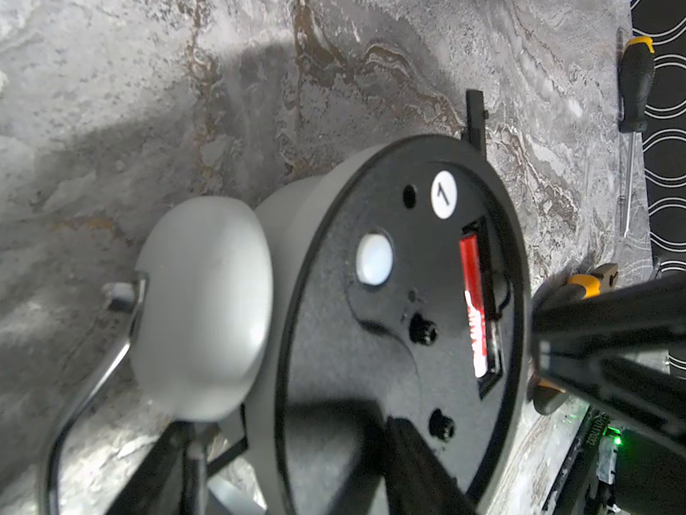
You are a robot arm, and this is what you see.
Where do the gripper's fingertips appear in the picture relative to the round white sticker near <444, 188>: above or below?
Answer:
Below
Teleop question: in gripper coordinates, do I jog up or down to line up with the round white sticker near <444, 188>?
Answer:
Up
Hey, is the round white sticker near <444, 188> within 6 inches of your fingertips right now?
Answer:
Yes
